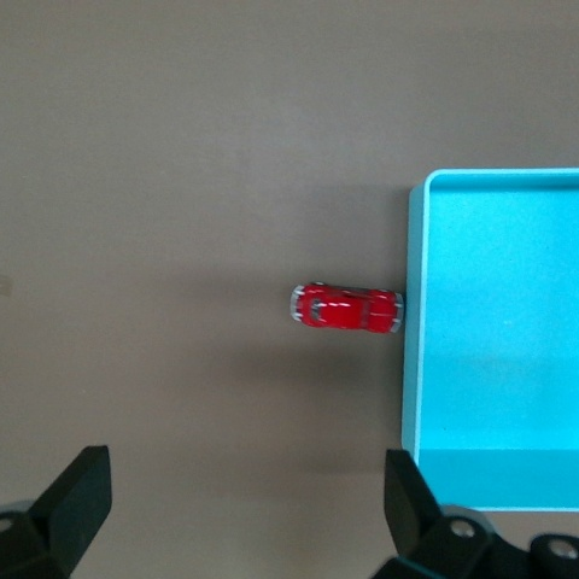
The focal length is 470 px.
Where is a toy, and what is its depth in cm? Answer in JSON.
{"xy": [319, 304], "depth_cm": 47.7}
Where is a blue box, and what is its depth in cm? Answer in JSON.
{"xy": [536, 374], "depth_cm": 51.9}
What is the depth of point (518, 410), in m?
0.527
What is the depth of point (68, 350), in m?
0.538
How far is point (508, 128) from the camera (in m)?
0.475
